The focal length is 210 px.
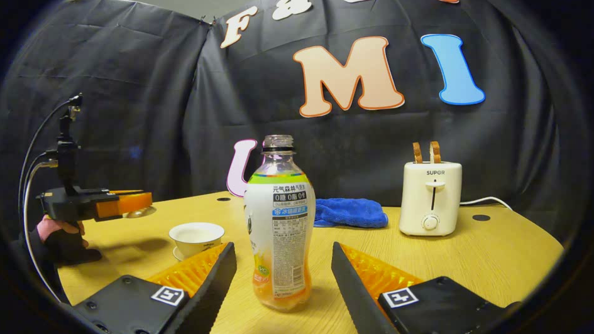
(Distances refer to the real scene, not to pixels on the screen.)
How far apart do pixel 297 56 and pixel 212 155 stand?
2.436 ft

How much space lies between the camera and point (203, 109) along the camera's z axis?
1062 mm

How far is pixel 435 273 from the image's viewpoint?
22.2cm

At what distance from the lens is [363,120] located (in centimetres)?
70.1

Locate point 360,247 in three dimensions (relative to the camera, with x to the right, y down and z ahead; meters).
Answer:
(0.132, 0.189, 0.373)

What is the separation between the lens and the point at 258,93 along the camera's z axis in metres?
0.92

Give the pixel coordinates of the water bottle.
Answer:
(278, 223)

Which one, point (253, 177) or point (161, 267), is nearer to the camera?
point (253, 177)

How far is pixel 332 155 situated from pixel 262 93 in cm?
48.8

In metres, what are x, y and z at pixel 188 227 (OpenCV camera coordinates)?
(-0.190, 0.124, 0.305)

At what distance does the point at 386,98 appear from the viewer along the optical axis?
2.124 feet

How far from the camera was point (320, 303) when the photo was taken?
199mm

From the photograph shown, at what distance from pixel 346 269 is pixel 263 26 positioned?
1250mm

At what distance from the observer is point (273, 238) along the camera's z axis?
0.558 ft

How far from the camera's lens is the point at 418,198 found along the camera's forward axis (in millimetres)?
382

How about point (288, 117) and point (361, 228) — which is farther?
point (288, 117)

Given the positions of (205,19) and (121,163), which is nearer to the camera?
(121,163)

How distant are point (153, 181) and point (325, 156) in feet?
3.08
